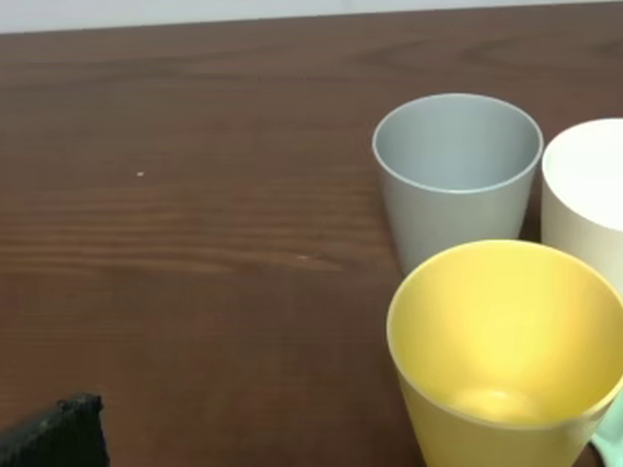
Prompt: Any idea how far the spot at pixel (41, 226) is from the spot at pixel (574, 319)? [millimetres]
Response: 322 millimeters

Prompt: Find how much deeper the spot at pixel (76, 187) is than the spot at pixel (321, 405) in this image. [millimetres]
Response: 150 millimeters

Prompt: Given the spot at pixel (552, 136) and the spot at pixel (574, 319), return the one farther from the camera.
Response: the spot at pixel (552, 136)

